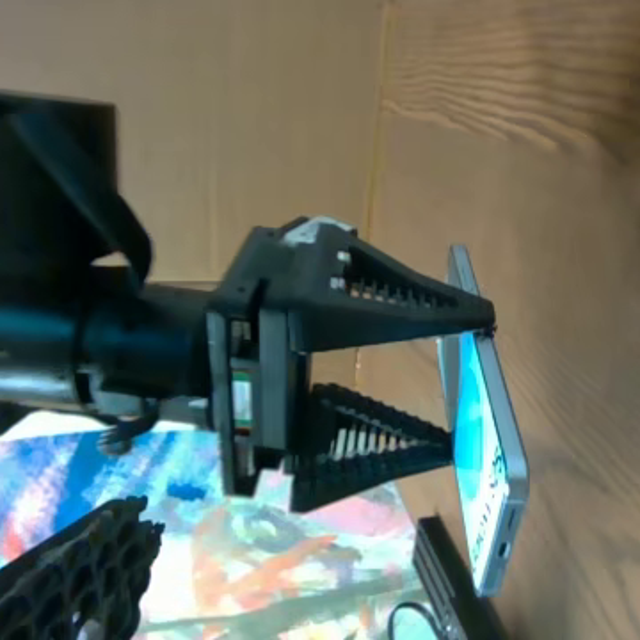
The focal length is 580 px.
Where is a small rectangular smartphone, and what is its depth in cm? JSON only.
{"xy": [491, 461], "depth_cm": 18.7}
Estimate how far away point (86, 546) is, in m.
0.08
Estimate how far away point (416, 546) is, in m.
0.61
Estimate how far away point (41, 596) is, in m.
0.07
